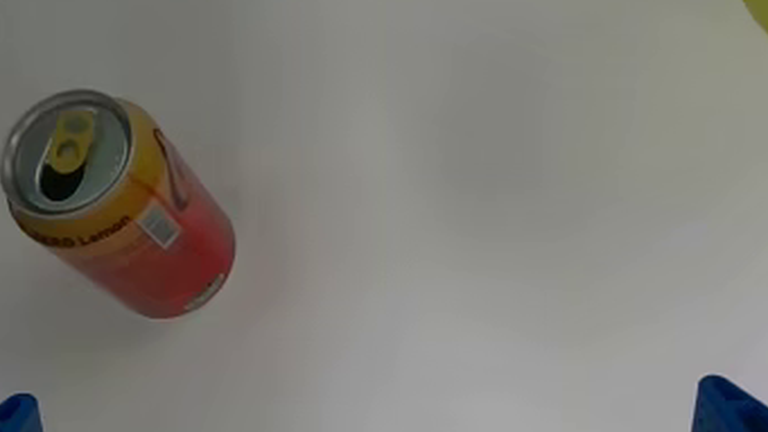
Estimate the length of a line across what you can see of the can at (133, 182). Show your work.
Physical size ≈ 6.3 cm
Edges: (75, 266), (166, 136)
Apparent size = √((166 − 75)² + (266 − 136)²) = 159 px
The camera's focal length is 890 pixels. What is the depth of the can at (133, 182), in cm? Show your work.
Depth = focal length × physical size / apparent size = 890 × 6.3 / 159 = 35.3 cm
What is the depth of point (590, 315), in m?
0.414
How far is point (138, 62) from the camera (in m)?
0.508
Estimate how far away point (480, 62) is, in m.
0.482
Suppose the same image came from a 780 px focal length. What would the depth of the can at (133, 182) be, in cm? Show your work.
Depth = focal length × physical size / apparent size = 780 × 6.3 / 159 = 30.9 cm
